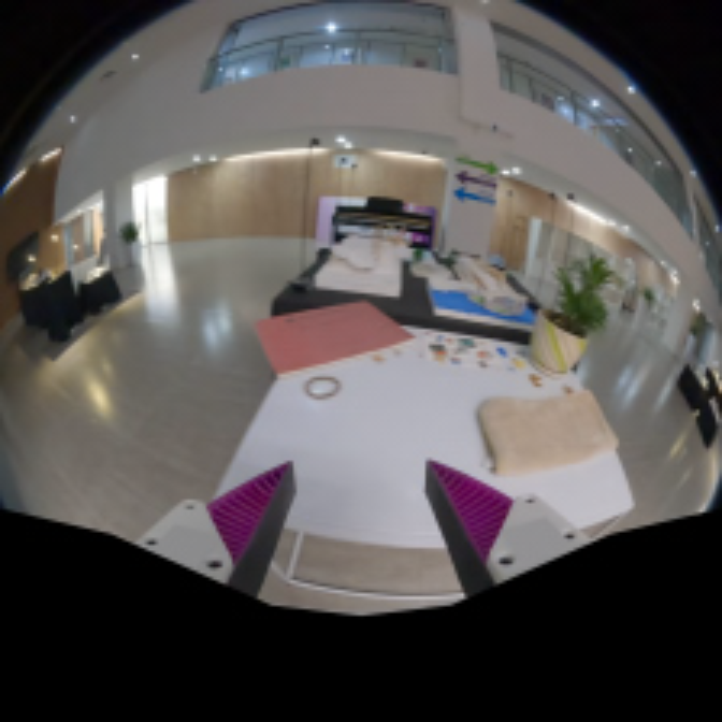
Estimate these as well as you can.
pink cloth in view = Y
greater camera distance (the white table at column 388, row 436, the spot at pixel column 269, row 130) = The spot at pixel column 269, row 130
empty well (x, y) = Not in the image
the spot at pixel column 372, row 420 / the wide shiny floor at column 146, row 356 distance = 2.28 m
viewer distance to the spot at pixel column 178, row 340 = 2.09 m
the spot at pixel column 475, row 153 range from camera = 2.62 m
